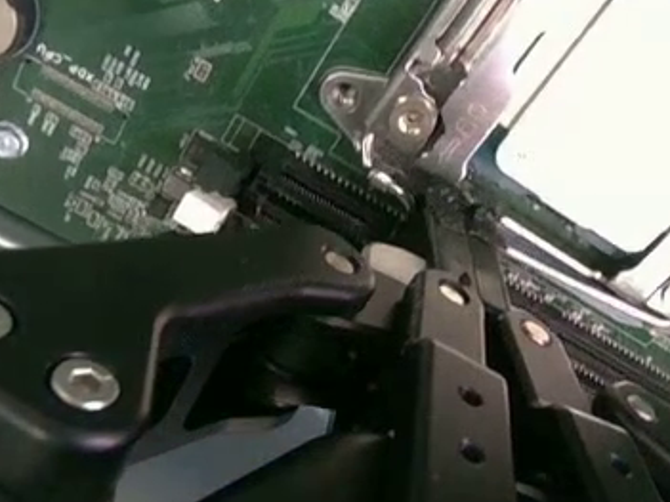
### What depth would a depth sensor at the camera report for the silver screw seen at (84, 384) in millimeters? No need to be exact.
Around 70 mm.

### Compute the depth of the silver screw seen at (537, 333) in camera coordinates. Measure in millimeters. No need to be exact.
Around 126 mm.

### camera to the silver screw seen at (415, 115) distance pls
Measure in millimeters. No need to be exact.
Around 141 mm.

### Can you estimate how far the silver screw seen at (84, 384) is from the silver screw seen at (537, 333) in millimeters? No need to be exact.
Around 77 mm.

